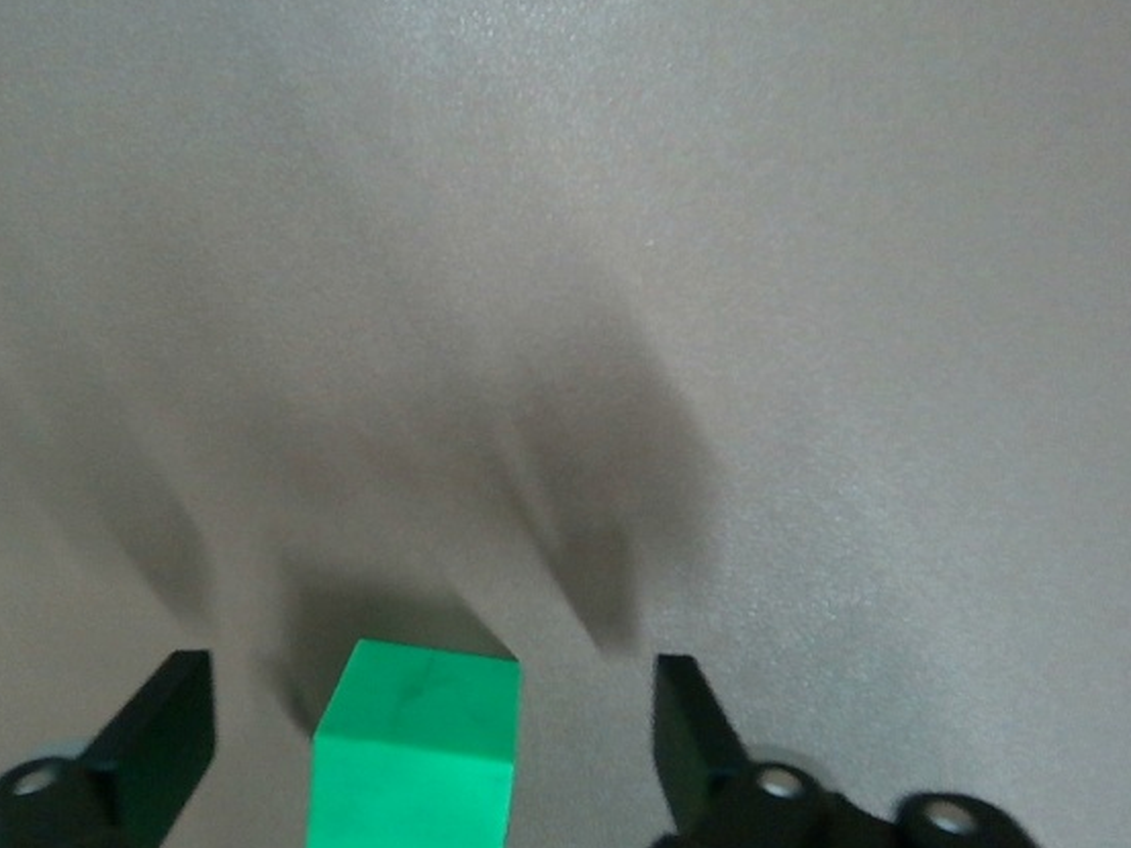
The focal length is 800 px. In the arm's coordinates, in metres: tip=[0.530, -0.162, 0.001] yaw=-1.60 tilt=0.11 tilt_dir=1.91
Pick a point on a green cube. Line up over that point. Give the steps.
Green cube: at (412, 783)
Where the gripper would land: (434, 708)
Error right in the picture ≈ 0.004 m
Error up in the picture ≈ 0.011 m (measured in the arm's xy plane; from this camera angle, the point appears below the landing spot)
Picture right, in the arm's axes = (cos(yaw), sin(yaw)) = (cos(-1.60), sin(-1.60)) = (-0.029, -1.000)
Picture up, in the arm's axes = (-sin(yaw), cos(yaw)) = (1.000, -0.029)
Move = error right * picture right + error up * picture up = 0.004 * (-0.029, -1.000) + 0.011 * (1.000, -0.029) = (0.011, -0.004) m
Target = tip + move = (0.530, -0.162) + (0.011, -0.004) = (0.541, -0.166) m
Distance to move = sqrt(0.011^2 + (-0.004)^2) = 0.012 m
Lined up before the move (within 0.02 m)? 0.012 < 0.02, so yes
